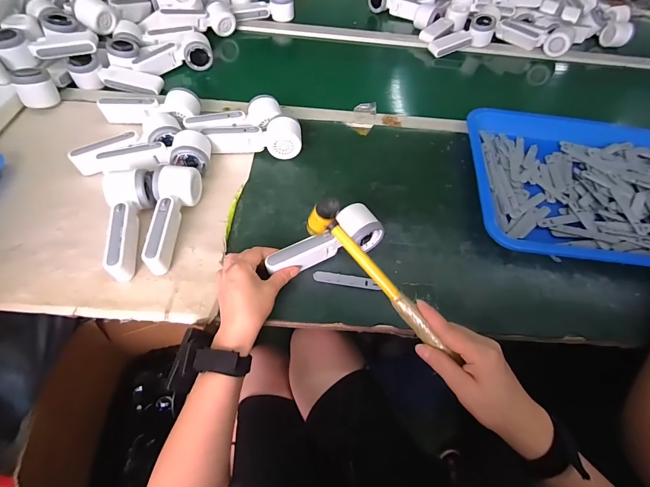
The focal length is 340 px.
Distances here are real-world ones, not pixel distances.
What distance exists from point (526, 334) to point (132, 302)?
1.699 feet

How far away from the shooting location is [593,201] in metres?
0.56

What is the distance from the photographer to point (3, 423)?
50.4cm

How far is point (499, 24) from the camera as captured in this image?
0.87m

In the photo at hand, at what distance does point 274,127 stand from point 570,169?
534 millimetres

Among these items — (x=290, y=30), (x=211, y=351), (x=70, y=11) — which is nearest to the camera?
(x=211, y=351)

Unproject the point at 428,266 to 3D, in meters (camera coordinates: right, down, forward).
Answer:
(0.151, 0.034, 0.491)

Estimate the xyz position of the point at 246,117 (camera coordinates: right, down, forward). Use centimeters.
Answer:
(-13.7, -22.0, 58.5)

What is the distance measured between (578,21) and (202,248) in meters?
1.16

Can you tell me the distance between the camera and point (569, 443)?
1.011 ft

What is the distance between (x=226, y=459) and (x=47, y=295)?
0.30m

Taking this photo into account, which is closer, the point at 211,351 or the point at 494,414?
the point at 494,414

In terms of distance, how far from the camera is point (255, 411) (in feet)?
1.80

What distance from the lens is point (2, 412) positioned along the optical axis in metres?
0.51

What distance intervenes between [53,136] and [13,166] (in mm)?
87

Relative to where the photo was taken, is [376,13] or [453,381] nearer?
[453,381]

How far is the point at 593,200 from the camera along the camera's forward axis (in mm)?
558

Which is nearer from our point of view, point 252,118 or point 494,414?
point 494,414

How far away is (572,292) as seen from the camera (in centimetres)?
48.1

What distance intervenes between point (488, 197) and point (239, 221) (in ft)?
1.27

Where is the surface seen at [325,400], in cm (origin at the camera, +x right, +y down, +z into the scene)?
(0.0, 24.8, 52.9)

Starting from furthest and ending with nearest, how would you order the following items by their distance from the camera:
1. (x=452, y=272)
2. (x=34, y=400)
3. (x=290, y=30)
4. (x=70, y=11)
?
(x=290, y=30), (x=70, y=11), (x=34, y=400), (x=452, y=272)

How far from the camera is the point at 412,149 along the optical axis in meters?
0.62
